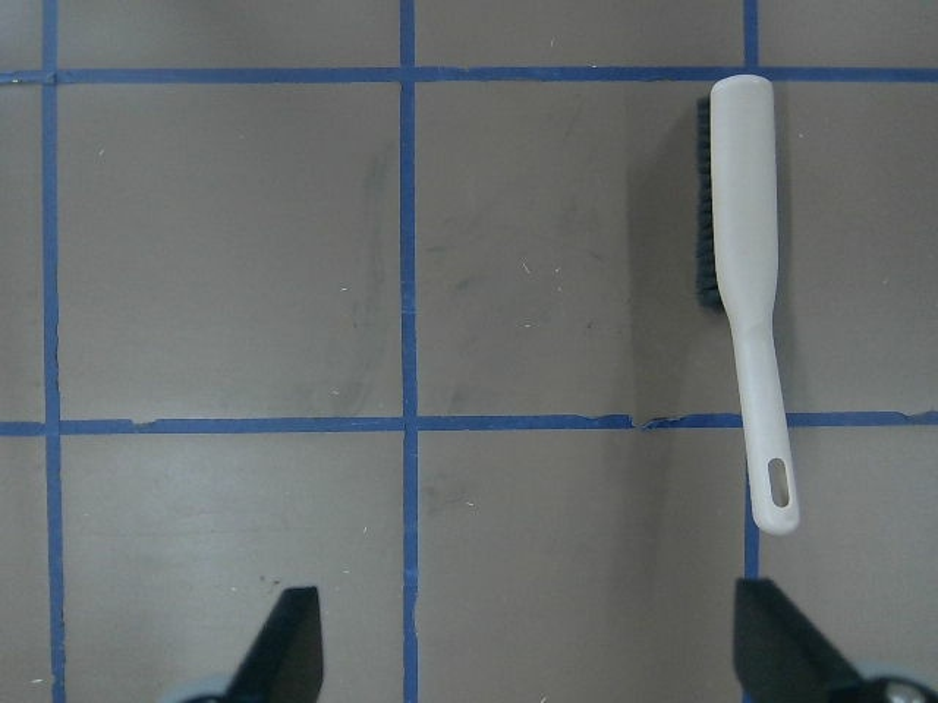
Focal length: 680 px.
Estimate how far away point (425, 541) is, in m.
0.471
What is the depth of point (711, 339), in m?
0.469
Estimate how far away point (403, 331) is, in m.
0.466
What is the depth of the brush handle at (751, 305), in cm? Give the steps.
True span ≈ 26.8 cm
Endpoints: (737, 77), (765, 530)
Span in pixels = √((765 − 737)² + (530 − 77)²) = 454 px
Depth = focal length × true span / span in pixels = 680 × 26.8 / 454 = 40.1 cm
